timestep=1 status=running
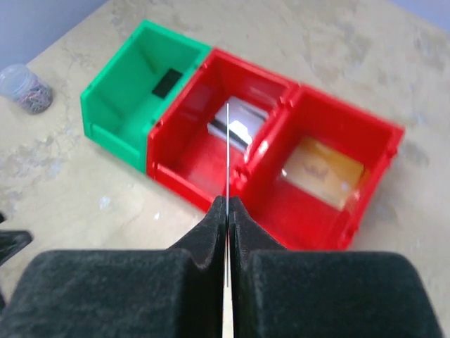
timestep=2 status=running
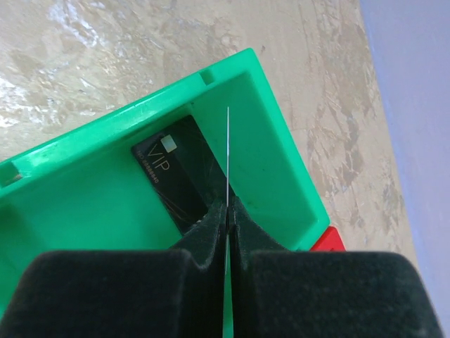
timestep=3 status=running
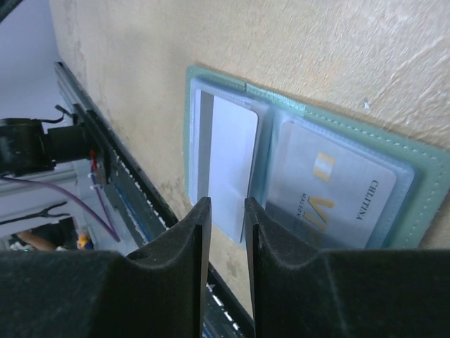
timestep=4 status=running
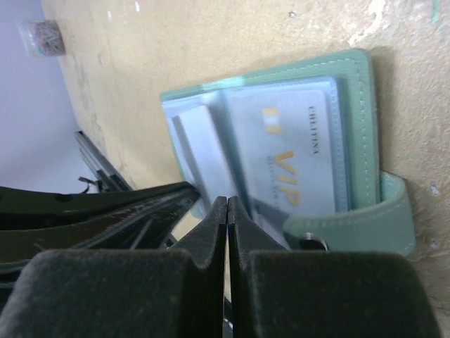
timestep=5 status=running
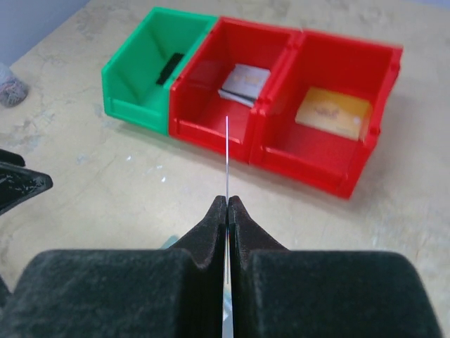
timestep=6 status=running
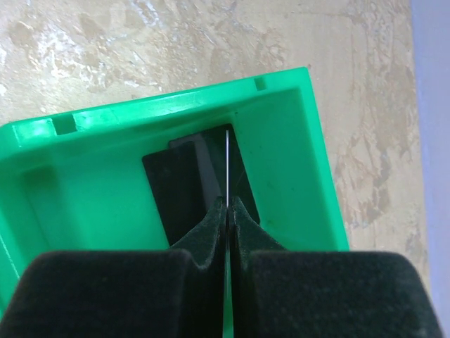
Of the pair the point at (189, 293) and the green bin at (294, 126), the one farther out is the green bin at (294, 126).
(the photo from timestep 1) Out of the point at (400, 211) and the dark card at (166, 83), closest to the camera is the point at (400, 211).
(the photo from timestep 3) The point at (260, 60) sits 139 millimetres from the camera.
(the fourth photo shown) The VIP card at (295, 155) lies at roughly 115 millimetres from the camera.
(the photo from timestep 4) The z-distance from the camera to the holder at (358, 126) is 93 millimetres.
